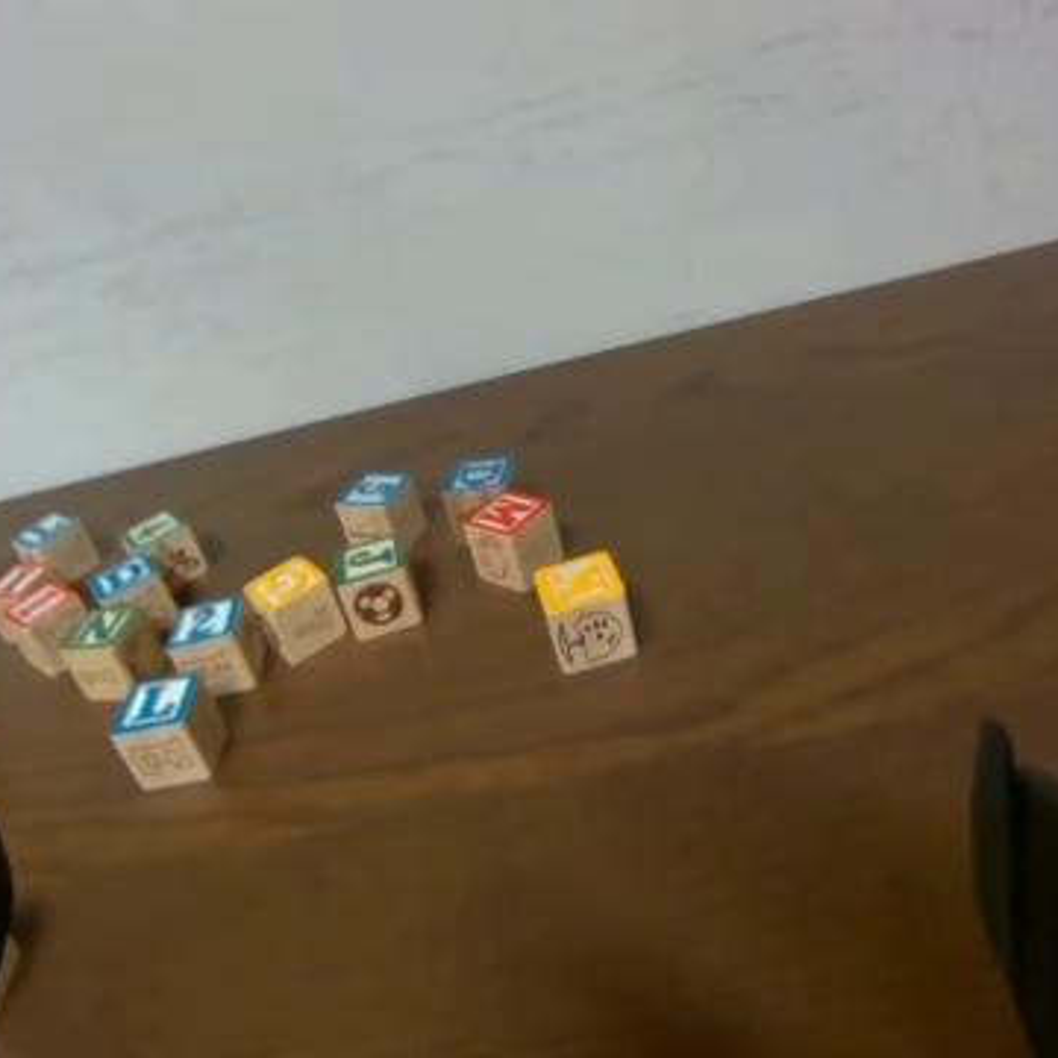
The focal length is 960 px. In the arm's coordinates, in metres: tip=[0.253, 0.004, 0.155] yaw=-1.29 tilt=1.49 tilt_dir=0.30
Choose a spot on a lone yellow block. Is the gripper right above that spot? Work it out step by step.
Lone yellow block: at (586, 612)
Going straight down, the gripper lands: below the image
Gap right in the image ≈ 0.008 m
Gap up in the image ≈ 0.227 m
Image right, in the arm's axes = (cos(yaw), sin(yaw)) = (cos(-1.29), sin(-1.29)) = (0.277, -0.961)
Image up, in the arm's axes = (-sin(yaw), cos(yaw)) = (0.961, 0.277)
Move = gap right × image right + gap up × image up = 0.008 × (0.277, -0.961) + 0.227 × (0.961, 0.277) = (0.220, 0.055) m
New position = tip + move = (0.253, 0.004) + (0.220, 0.055) = (0.473, 0.059) m
Length of the move = √(0.220² + 0.055²) = 0.227 m
Lined up (within 0.02 m)? 0.227 ≥ 0.02, so no
